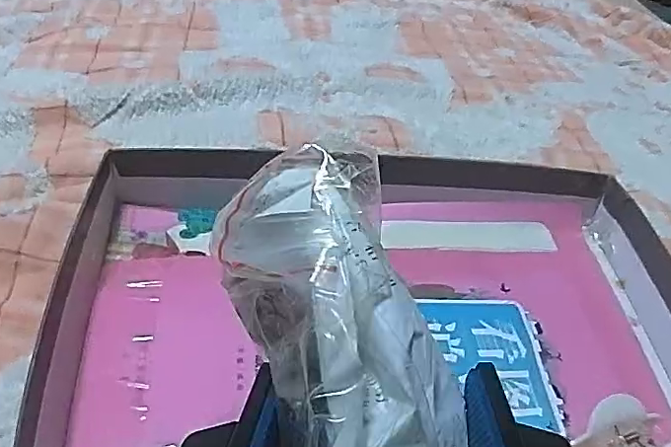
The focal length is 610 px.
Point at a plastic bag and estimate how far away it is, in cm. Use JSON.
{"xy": [371, 403], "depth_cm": 9.9}
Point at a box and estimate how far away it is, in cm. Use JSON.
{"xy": [146, 358], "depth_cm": 25.3}
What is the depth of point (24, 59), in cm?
43.5
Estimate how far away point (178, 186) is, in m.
0.324
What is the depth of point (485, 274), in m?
0.330
